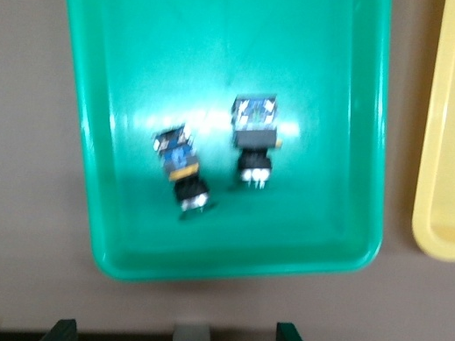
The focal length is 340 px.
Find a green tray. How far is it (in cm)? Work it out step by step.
Position in the image: (163, 61)
Edges: (81, 138), (384, 138)
Span in the image = 384 - 81 = 303 px
Real span ≈ 25.0 cm
Distance from the camera = focal length · real span / span in the image = 340 · 25.0 / 303 = 28.1 cm
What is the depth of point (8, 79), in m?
0.30
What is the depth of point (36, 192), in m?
0.32
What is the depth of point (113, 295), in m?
0.33
